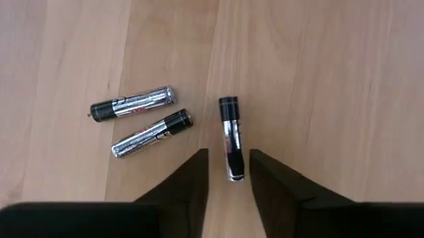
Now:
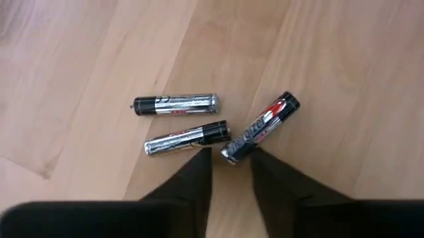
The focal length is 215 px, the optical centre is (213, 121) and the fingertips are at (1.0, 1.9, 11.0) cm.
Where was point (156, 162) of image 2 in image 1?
[127, 163]
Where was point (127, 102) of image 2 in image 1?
[85, 112]
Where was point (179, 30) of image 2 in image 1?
[120, 30]
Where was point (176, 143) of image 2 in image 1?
[143, 140]
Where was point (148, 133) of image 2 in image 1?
[112, 136]
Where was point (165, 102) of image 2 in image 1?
[123, 103]
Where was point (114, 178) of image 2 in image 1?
[90, 187]
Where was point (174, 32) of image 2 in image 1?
[115, 35]
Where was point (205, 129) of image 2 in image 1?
[167, 121]
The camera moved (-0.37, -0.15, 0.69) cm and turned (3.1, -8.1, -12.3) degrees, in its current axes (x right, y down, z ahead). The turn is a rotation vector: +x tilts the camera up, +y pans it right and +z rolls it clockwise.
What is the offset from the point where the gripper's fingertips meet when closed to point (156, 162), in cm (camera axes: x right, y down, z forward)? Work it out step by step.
Match in image 1: (127, 163)
Lens distortion: small
Corrected for the turn = (127, 163) rotated by (-3.1, 8.1, 12.3) degrees = (152, 157)
Parallax in y = 157 - 162 = -5 px, too small to triangulate
Depth by eye ≈ 10.5 cm
Right of the camera = (x - centre x) · depth / focal length = (156 - 213) · 10.5 / 215 = -2.8 cm
Down from the camera = (y - centre y) · depth / focal length = (162 - 121) · 10.5 / 215 = 2.0 cm
Offset = (right, down, depth) - fingertips = (-2.8, 2.0, 10.5) - (1.0, 1.9, 11.0) = (-3.8, 0.1, -0.5) cm
Would closing now pinch that exact spot? maybe
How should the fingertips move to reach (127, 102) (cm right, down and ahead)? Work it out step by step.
Match in image 1: (85, 112)
Lens distortion: small
Corrected for the turn = (85, 112) rotated by (-3.1, 8.1, 12.3) degrees = (127, 102)
Parallax in x = 127 - 127 = 0 px, too small to triangulate
Depth by eye ≈ 10.9 cm
Right of the camera = (x - centre x) · depth / focal length = (127 - 213) · 10.9 / 215 = -4.4 cm
Down from the camera = (y - centre y) · depth / focal length = (102 - 121) · 10.9 / 215 = -1.0 cm
Offset = (right, down, depth) - fingertips = (-4.4, -1.0, 10.9) - (1.0, 1.9, 11.0) = (-5.4, -2.9, -0.1) cm
Would closing now pinch that exact spot? no
